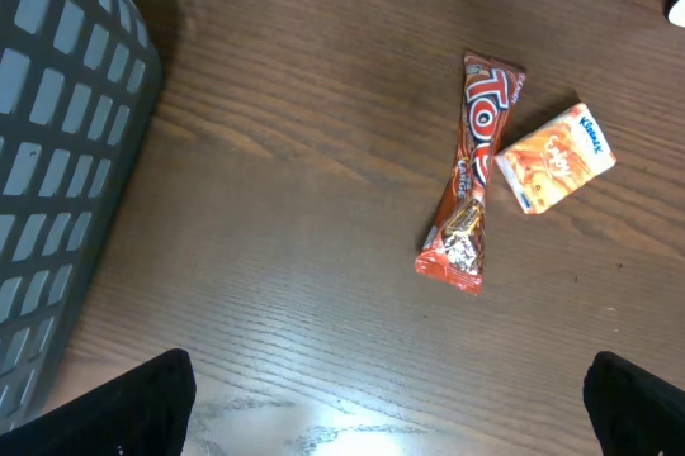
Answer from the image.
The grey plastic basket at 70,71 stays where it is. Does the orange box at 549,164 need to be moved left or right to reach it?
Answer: Left.
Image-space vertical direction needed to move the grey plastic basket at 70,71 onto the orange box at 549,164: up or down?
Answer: Down.
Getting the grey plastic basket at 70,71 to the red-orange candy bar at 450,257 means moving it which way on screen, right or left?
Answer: Right.
